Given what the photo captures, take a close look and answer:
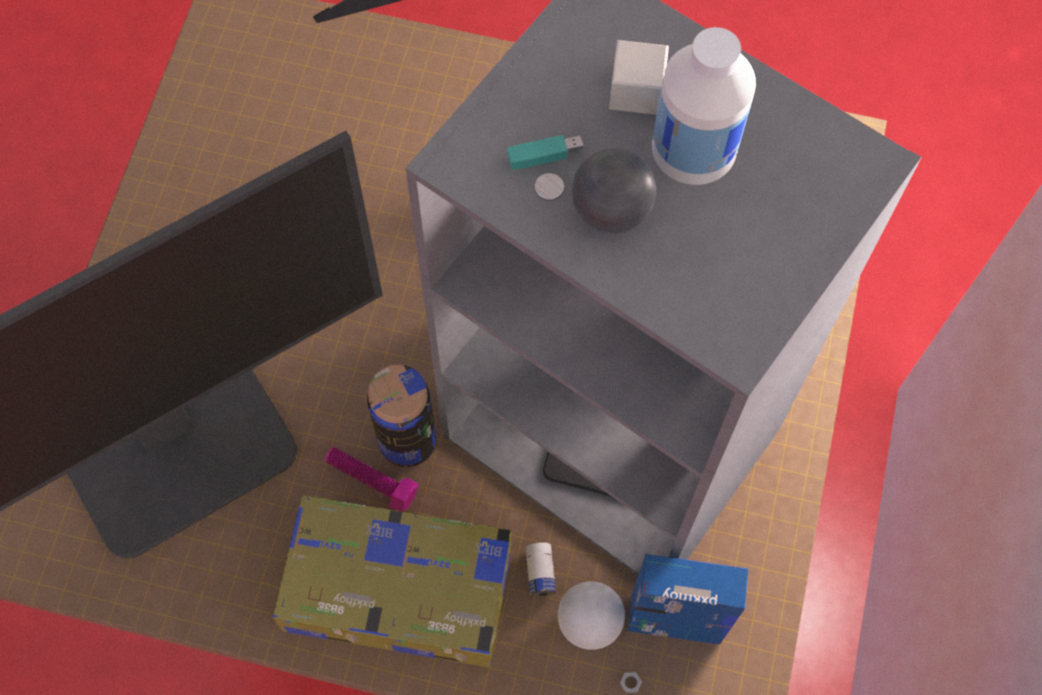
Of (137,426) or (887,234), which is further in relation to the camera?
(887,234)

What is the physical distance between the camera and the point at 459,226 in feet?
3.765

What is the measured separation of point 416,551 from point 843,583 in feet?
3.514

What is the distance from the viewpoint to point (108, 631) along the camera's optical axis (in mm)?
2252

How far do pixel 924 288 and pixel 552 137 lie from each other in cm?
162.6

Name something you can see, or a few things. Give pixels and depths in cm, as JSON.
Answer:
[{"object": "nut", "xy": [635, 678], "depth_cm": 143.9}, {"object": "bottle", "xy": [702, 108], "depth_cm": 91.8}]

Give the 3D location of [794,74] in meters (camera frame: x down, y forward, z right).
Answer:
(-0.500, 2.643, 0.501)

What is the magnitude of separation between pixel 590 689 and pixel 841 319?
1.619ft

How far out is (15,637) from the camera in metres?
2.247

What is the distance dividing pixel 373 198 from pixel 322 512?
39.6 centimetres

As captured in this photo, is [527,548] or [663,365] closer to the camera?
[663,365]

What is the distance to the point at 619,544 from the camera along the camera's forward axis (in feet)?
4.886

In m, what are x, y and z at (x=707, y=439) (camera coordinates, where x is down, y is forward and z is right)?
(0.072, 1.131, 0.146)

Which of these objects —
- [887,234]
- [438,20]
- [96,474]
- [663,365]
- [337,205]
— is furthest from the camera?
[438,20]

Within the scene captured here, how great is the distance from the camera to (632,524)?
149.7 cm

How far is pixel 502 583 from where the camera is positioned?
1427 millimetres

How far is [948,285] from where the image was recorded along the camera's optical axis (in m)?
2.484

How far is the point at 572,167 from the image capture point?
39.56 inches
